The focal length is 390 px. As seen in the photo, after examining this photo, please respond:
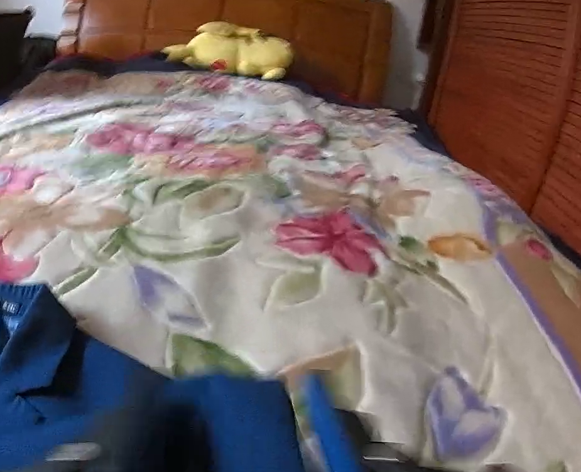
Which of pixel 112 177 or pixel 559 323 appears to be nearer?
pixel 559 323

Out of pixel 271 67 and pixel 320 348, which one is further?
pixel 271 67

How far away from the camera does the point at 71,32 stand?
139.8 centimetres

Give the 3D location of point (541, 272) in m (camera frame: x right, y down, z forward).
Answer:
(0.347, 0.037, 0.451)

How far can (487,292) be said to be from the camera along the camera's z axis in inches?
17.12

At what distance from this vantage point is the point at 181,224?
0.464m

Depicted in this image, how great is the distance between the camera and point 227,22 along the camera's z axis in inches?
58.01

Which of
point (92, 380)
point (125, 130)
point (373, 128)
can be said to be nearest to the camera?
point (92, 380)

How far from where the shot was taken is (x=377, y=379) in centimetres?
30.1

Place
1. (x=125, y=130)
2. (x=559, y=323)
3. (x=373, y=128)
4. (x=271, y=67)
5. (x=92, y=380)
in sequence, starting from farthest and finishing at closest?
(x=271, y=67) → (x=373, y=128) → (x=125, y=130) → (x=559, y=323) → (x=92, y=380)

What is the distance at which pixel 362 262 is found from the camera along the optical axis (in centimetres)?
45.9

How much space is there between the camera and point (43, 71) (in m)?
1.261

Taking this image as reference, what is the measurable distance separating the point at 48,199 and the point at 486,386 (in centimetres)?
58.0

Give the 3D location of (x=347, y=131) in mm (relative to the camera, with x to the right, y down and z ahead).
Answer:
(167, -297, 1073)

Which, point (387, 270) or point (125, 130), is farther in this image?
point (125, 130)

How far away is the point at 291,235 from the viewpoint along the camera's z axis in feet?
1.608

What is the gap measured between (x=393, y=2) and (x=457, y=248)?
5.068ft

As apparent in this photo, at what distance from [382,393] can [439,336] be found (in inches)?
4.52

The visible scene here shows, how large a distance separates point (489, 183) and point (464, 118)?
514mm

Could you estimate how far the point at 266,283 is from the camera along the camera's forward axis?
1.287 feet

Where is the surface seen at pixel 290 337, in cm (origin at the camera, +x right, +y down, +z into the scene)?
(0.1, 8.7, 32.9)

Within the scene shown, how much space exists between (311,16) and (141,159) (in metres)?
1.239

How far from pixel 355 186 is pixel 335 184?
38mm
